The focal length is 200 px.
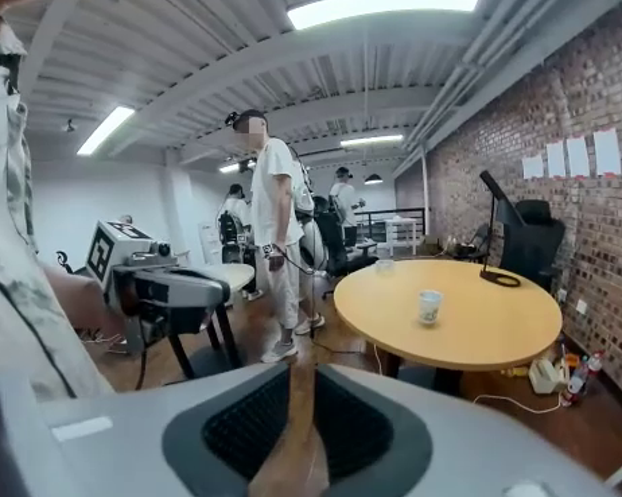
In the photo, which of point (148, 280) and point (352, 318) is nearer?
point (148, 280)

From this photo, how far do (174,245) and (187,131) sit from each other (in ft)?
7.619

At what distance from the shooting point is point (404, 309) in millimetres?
677

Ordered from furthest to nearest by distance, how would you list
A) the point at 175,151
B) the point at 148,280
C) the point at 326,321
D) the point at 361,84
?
1. the point at 175,151
2. the point at 361,84
3. the point at 326,321
4. the point at 148,280

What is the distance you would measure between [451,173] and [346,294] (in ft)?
11.554

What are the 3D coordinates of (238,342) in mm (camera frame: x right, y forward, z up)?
(-687, 1752, -891)

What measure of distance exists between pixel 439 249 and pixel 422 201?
1470 millimetres

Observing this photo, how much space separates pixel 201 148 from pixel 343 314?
4.240 meters

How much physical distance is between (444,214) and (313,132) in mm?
3259

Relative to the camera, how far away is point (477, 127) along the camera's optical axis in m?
2.068

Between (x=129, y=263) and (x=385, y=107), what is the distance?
3.467m

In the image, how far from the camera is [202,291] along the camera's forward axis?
17.7 centimetres

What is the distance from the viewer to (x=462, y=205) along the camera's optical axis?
2.857 m

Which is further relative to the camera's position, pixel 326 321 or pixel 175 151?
pixel 175 151

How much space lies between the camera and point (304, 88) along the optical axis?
2552 mm

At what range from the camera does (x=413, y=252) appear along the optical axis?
3.805m

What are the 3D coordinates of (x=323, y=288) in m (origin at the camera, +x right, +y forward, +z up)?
(0.188, 2.923, -0.589)

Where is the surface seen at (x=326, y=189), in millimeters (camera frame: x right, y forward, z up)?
(421, 5459, 1618)

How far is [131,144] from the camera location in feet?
9.192

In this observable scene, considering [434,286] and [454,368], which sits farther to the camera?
[434,286]

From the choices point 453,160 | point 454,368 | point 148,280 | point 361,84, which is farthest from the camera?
point 453,160

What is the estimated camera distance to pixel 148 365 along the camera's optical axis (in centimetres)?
135.7

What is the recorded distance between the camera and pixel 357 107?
2.715m
